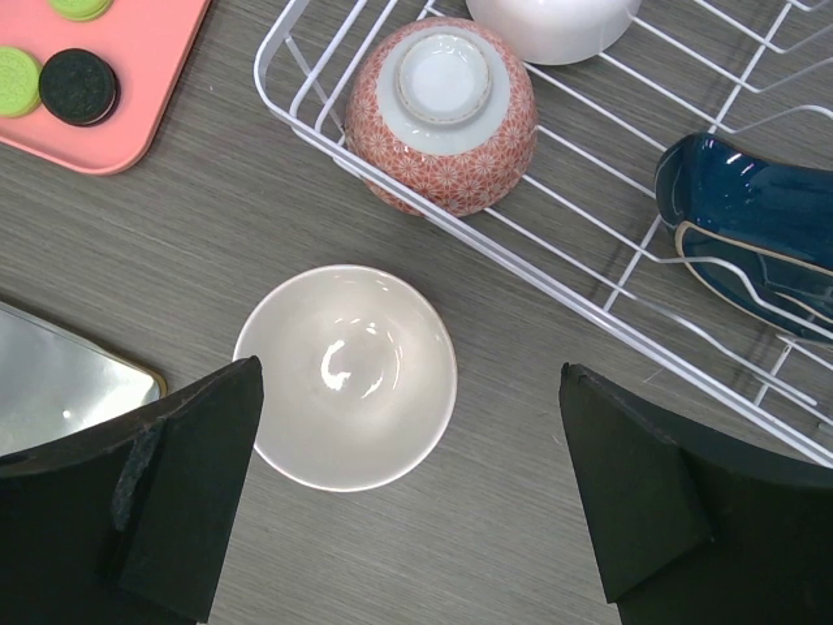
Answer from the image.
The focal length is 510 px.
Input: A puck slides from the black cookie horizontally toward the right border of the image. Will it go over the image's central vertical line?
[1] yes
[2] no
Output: 1
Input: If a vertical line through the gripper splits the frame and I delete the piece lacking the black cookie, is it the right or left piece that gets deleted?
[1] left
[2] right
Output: 2
